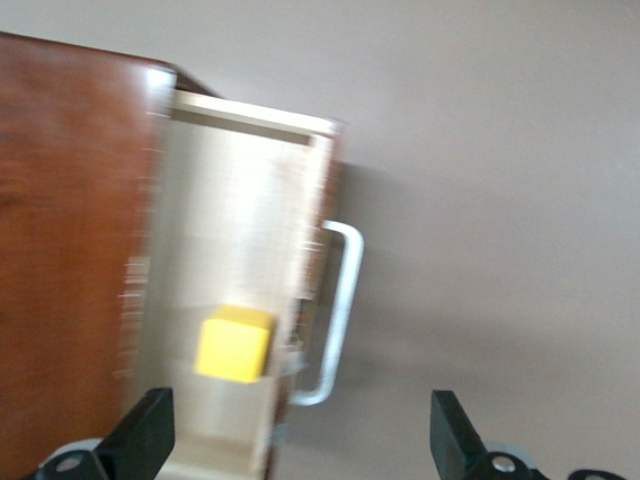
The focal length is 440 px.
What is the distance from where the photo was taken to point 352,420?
0.544 m

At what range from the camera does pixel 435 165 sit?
0.501 m

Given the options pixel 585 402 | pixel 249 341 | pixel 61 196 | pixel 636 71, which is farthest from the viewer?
pixel 585 402

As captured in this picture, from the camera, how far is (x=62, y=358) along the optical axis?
1.080 feet

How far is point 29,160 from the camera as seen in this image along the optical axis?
0.313m

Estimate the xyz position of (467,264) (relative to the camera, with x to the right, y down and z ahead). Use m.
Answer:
(0.174, 0.029, 0.512)

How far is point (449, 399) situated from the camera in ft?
0.449

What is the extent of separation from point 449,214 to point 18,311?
42.3 cm

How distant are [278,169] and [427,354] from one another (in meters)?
0.295

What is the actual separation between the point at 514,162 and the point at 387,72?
179mm

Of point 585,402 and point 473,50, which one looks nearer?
point 473,50

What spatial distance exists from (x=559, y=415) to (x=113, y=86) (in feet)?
1.913

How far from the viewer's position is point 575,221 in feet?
1.625

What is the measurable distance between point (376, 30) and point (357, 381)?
41.4 cm

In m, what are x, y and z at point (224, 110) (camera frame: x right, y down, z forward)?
(-0.074, -0.101, 0.342)

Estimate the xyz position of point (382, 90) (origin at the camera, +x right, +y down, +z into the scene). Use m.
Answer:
(0.072, -0.171, 0.496)

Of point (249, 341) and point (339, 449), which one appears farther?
point (339, 449)

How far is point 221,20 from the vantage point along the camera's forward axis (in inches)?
19.66

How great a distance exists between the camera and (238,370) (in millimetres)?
366

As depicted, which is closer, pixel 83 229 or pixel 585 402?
pixel 83 229

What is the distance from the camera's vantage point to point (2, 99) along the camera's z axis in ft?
1.017

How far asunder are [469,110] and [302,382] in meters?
0.380

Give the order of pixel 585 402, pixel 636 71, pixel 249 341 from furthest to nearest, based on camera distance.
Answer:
pixel 585 402
pixel 636 71
pixel 249 341
